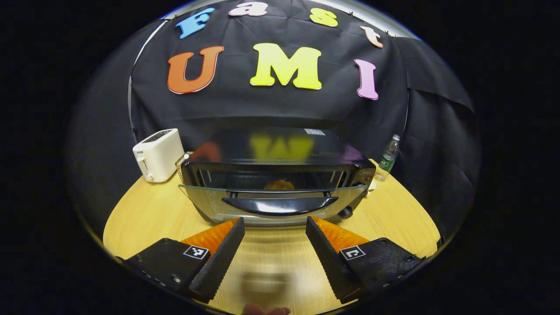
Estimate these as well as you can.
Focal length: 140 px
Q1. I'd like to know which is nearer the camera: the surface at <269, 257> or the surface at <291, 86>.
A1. the surface at <269, 257>

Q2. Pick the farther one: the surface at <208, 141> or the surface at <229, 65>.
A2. the surface at <229, 65>

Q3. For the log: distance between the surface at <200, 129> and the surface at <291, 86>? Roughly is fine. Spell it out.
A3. forty-five centimetres

